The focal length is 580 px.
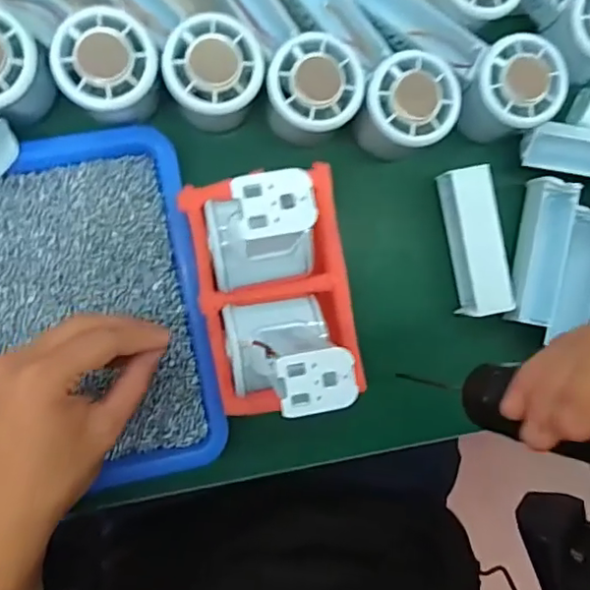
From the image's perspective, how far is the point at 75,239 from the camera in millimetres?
379

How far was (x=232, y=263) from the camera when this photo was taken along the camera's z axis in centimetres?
33.1

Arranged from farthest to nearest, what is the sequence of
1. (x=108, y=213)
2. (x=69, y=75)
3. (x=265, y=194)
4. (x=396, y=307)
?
(x=396, y=307), (x=108, y=213), (x=69, y=75), (x=265, y=194)

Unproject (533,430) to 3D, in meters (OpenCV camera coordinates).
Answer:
(0.082, 0.047, 0.201)

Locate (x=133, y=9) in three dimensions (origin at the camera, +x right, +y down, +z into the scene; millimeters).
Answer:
(-100, -177, 360)

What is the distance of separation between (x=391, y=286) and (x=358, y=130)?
0.112 metres

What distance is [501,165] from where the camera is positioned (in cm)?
42.0

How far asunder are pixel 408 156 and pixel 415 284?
0.090 metres

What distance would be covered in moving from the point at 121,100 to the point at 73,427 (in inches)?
7.21

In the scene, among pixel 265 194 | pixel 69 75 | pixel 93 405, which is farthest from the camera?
pixel 69 75

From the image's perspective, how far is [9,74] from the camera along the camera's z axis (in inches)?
12.78

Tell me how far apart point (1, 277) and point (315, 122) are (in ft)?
0.723

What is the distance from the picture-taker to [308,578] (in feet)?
1.382

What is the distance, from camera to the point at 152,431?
15.01 inches

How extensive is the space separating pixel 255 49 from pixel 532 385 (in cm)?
24.5

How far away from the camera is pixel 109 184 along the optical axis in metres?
0.376

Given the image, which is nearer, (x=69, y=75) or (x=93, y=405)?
(x=93, y=405)

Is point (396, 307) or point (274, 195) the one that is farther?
point (396, 307)

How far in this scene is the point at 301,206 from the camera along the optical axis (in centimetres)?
23.9

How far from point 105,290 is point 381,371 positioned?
194mm

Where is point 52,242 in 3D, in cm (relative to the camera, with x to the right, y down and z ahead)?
(-15.7, -3.4, 37.7)

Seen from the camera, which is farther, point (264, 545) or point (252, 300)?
point (264, 545)

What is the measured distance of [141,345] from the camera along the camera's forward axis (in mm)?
312
